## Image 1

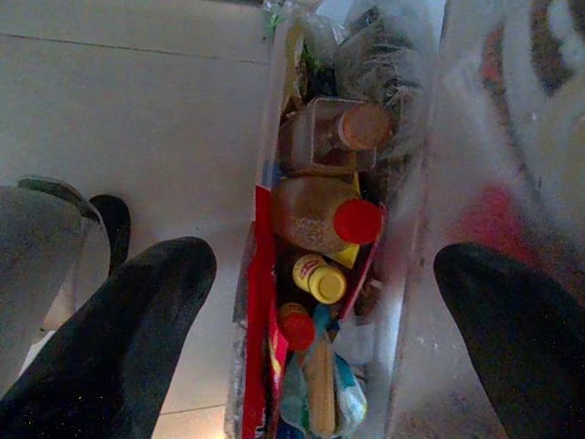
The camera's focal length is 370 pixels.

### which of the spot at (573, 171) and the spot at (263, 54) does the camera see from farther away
spot at (263, 54)

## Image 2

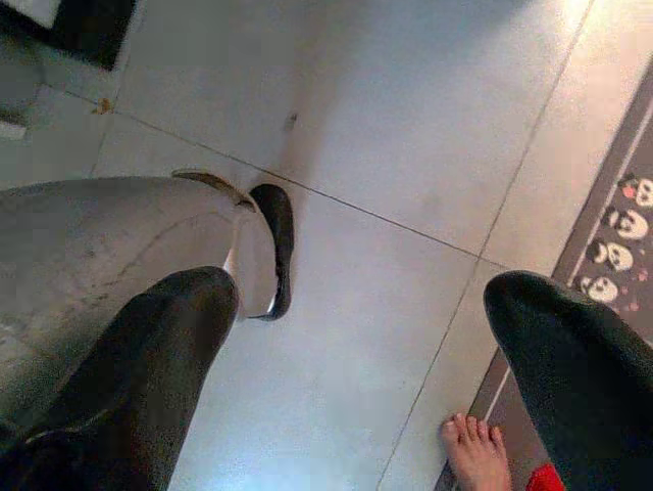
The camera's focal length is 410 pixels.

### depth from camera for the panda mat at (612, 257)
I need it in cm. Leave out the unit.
61.2

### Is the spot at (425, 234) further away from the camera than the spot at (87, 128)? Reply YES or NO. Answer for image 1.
NO.

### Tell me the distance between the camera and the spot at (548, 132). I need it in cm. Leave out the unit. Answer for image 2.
60.7

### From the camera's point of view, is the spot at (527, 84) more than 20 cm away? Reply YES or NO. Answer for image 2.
YES.

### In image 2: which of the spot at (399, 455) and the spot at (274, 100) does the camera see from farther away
spot at (399, 455)

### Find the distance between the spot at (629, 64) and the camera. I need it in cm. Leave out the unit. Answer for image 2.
59.8

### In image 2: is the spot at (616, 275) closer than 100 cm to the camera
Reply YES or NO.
YES.

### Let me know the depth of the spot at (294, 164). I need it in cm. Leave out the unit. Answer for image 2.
60.7

